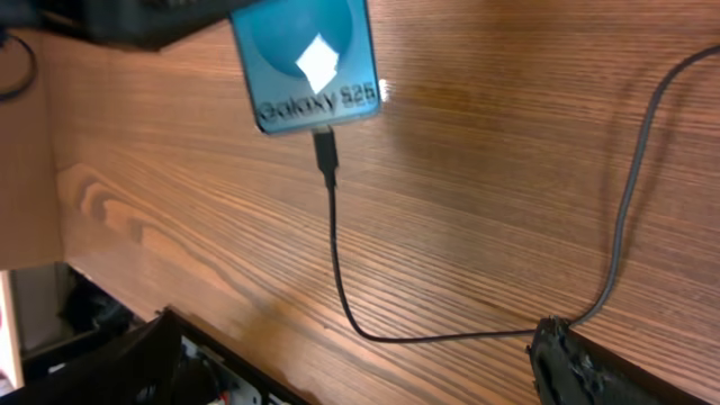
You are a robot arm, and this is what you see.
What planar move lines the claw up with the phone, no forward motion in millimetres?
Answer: Left: 26 millimetres, up: 70 millimetres
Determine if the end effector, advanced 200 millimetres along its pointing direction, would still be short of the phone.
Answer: No
